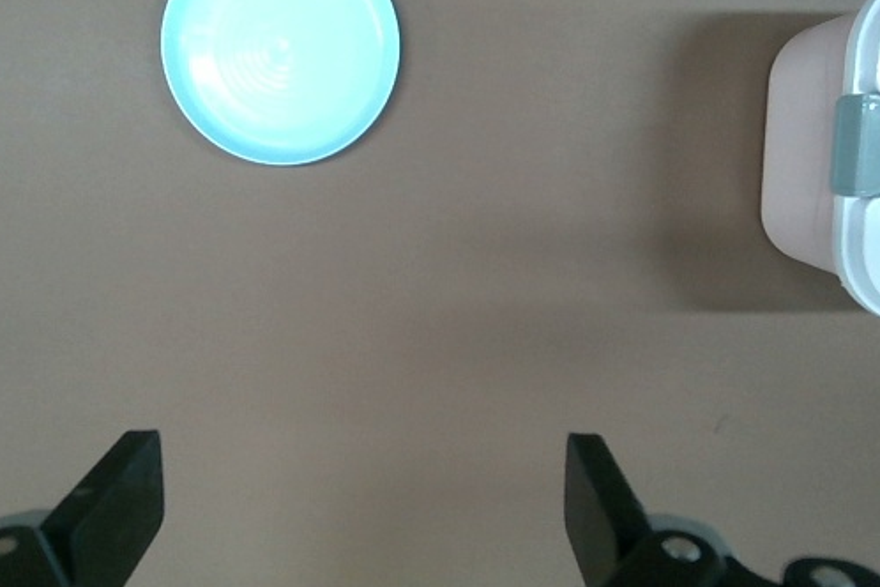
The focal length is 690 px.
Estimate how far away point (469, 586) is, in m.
0.61
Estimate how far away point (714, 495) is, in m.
0.62
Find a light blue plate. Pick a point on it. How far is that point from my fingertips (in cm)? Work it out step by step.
Where the fingertips would meet: pixel (363, 471), depth ≈ 16.4 cm
Light blue plate: pixel (281, 38), depth ≈ 54.5 cm
Forward = object depth − fingertip depth = 54.5 − 16.4 = 38.1 cm
Right of the fingertips ≈ -8.9 cm
Down from the fingertips ≈ -20.1 cm
Distance = √(forward² + right² + down²) = √(38.1² + (-8.9)² + (-20.1)²) = 44.0 cm
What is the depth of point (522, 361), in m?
0.59
